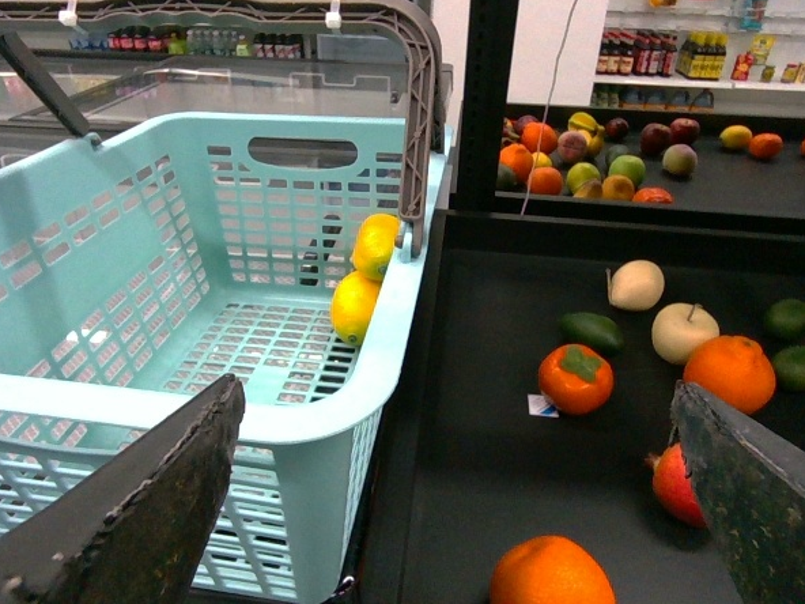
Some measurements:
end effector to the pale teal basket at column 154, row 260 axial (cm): 35
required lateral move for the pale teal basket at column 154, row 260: left
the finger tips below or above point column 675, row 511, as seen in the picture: above
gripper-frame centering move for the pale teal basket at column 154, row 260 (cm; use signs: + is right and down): [-23, 15]
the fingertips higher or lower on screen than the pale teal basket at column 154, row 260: lower
